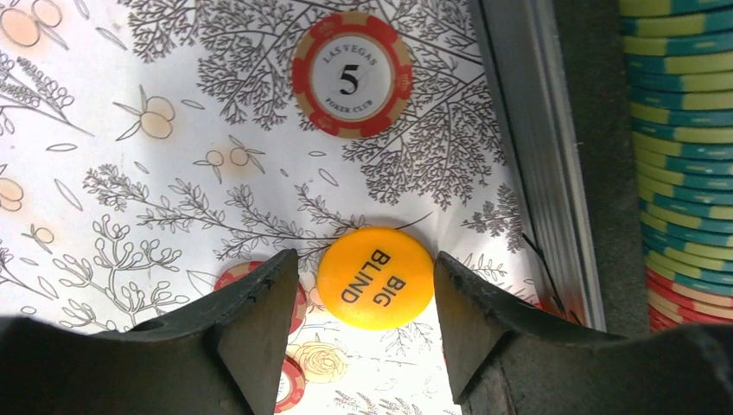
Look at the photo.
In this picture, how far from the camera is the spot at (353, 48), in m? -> 0.119 meters
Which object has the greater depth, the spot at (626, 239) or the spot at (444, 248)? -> the spot at (444, 248)
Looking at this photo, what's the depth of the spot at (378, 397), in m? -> 0.183 meters
